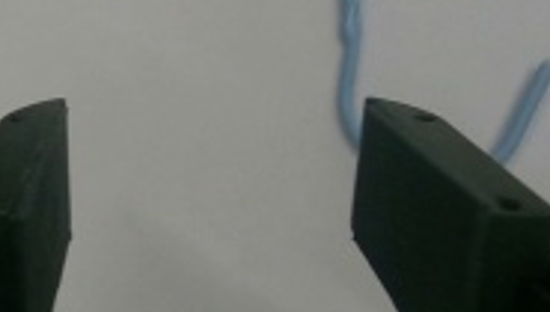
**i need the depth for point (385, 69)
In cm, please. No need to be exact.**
20 centimetres.

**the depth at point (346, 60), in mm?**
200 millimetres.

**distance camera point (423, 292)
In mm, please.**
89 millimetres.

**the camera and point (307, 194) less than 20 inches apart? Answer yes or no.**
Yes.

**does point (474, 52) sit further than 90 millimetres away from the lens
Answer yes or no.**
Yes.

